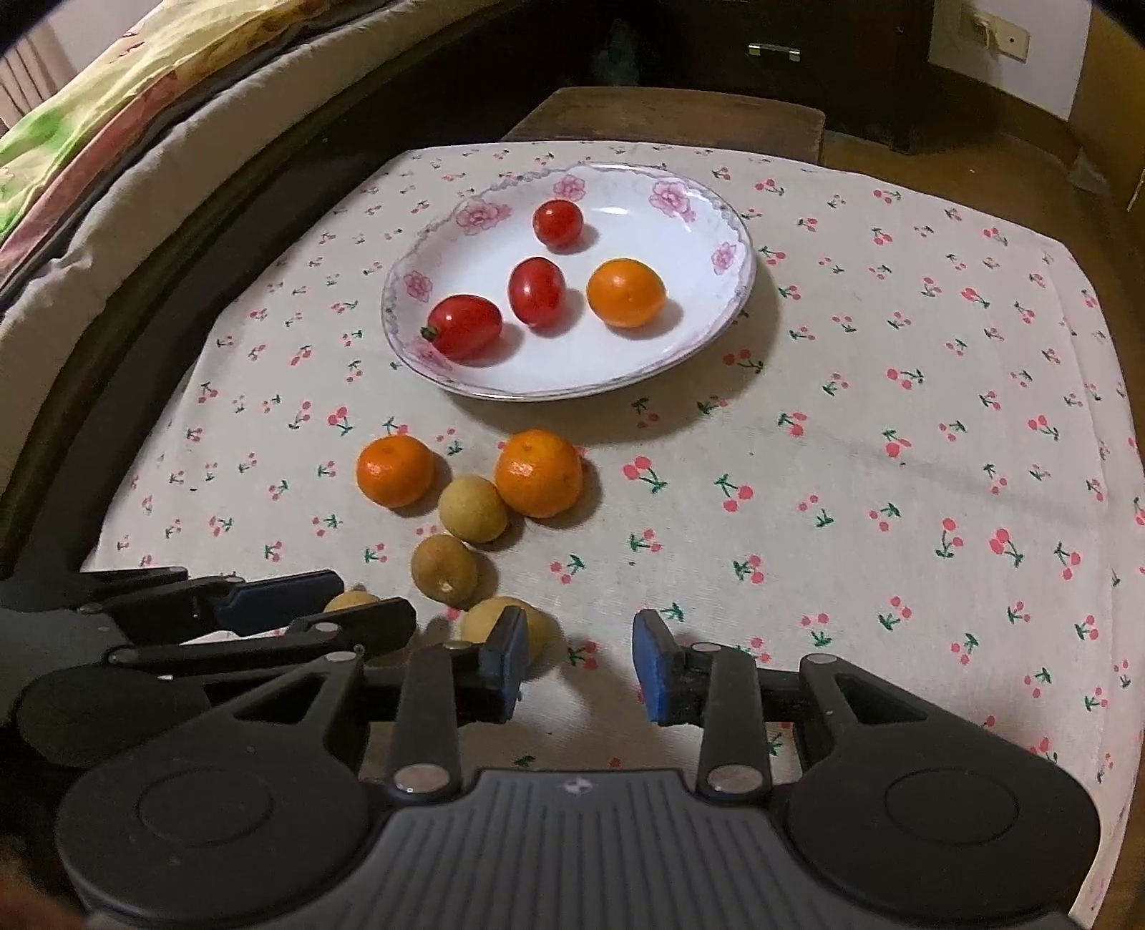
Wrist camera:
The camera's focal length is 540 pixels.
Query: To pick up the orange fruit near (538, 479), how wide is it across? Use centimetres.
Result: 3.4 centimetres.
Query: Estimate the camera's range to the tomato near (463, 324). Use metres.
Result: 0.229 metres.
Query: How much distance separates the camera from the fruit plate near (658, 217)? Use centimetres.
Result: 27.0 centimetres.
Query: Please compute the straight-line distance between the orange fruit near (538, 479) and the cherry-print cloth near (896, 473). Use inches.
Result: 5.8 inches.
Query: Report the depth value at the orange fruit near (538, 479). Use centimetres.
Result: 19.6 centimetres.
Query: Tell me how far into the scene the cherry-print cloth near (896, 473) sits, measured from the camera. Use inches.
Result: 7.6 inches.
